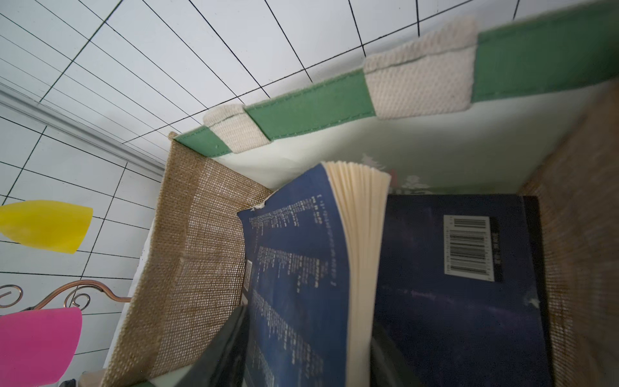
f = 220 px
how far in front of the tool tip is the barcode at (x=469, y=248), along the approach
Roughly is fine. 0.05 m
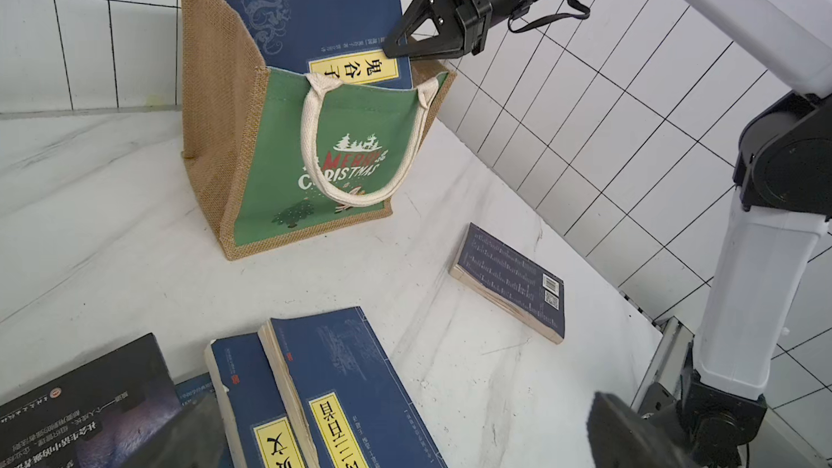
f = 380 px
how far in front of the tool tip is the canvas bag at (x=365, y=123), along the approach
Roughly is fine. 0.33 m
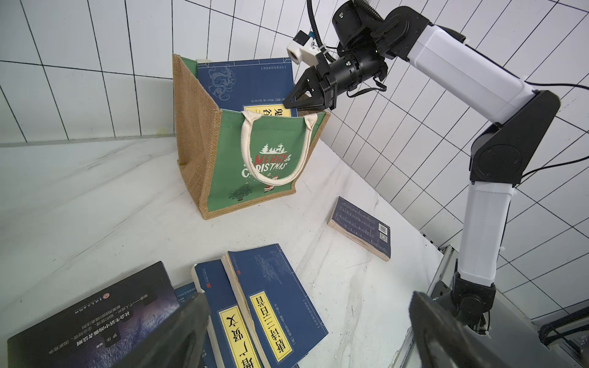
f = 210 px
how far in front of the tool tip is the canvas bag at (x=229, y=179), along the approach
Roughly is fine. 0.30 m
